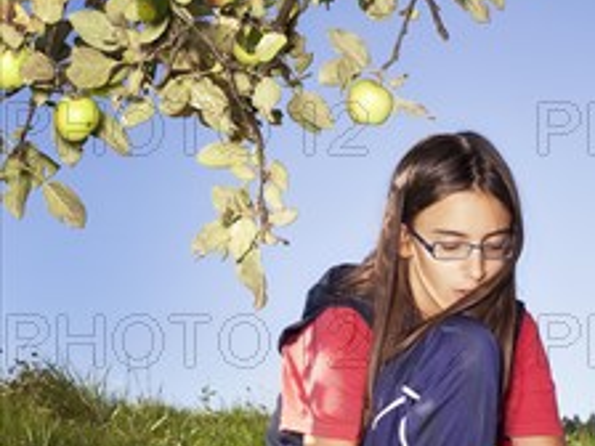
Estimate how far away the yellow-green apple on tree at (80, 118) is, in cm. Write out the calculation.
Endpoints: (77, 96), (77, 146)
Physical span ≈ 7.4 cm
Span in pixels = 146 - 96 = 50 px
Focal length ≈ 1630 px
Distance from the camera = focal length * physical span / span in pixels = 1630 * 7.4 / 50 = 241.2 cm
